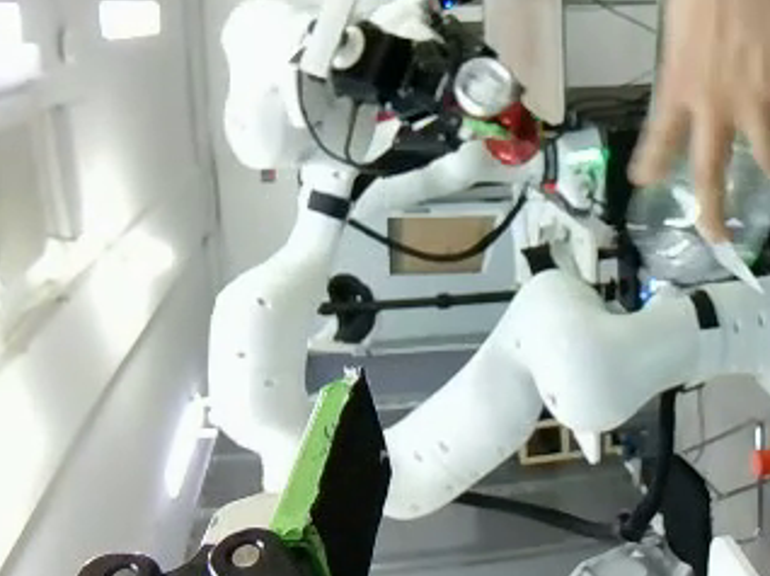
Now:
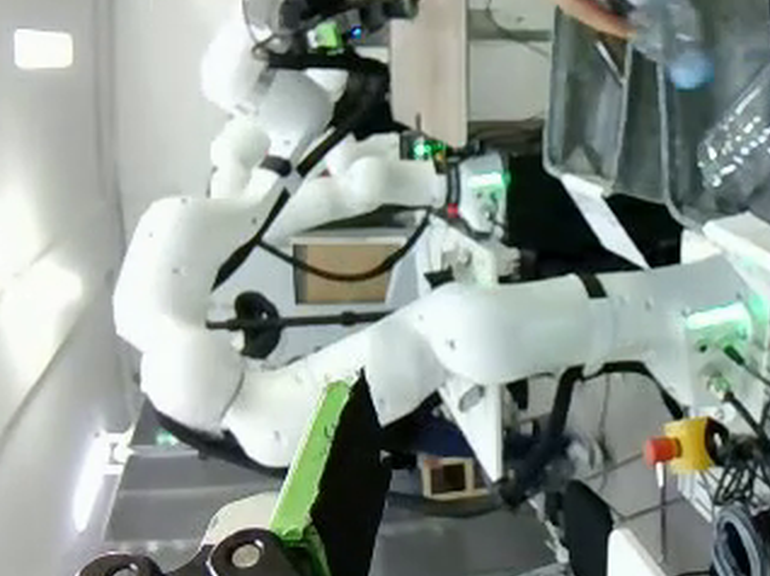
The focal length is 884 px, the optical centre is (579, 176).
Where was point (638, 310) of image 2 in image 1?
[749, 330]
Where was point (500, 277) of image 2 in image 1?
[598, 265]
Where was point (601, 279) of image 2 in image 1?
[711, 296]
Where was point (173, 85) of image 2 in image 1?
hidden
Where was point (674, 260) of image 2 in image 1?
out of view
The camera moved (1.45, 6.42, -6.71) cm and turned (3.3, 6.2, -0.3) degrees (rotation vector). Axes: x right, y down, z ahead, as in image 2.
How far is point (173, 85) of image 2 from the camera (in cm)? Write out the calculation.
In image 1: hidden, so can't triangulate
Depth by eye ≈ 545.3 cm
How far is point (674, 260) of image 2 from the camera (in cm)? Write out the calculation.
In image 1: out of view, so can't triangulate
Depth by eye ≈ 106.7 cm
